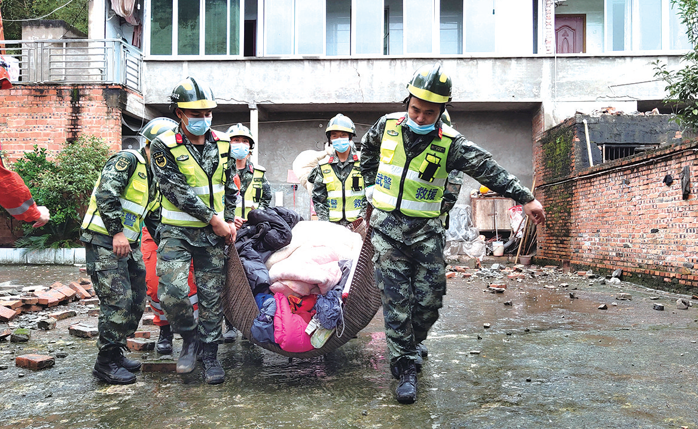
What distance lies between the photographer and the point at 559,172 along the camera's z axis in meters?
13.1

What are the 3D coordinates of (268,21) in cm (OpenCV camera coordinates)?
(-235, -565, 1576)

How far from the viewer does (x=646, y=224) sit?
875cm

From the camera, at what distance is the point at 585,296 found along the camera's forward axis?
25.9 ft

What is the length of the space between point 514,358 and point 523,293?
437 centimetres

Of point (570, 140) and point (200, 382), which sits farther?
point (570, 140)

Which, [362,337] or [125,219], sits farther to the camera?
[362,337]

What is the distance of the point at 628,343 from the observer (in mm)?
4729

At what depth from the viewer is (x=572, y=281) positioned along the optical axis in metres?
9.88

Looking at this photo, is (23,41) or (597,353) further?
(23,41)

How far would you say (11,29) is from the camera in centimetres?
2169

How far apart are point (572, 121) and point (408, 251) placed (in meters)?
10.2

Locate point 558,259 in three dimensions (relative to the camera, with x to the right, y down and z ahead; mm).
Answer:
(4847, 1035, 12356)

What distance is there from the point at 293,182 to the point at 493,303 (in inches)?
379

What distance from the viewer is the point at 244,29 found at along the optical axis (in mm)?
16333

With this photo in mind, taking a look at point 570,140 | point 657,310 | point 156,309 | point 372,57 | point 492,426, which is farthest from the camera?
point 372,57

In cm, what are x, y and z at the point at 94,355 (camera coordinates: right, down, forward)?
(-214, 118, 452)

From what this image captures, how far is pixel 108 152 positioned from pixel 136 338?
31.8 ft

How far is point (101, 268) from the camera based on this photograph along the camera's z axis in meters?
3.72

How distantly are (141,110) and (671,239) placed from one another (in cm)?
1329

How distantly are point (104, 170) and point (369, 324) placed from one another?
312 cm

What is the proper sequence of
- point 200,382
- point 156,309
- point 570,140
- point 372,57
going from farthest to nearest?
point 372,57 > point 570,140 > point 156,309 > point 200,382

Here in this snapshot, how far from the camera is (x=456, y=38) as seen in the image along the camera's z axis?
1602 cm
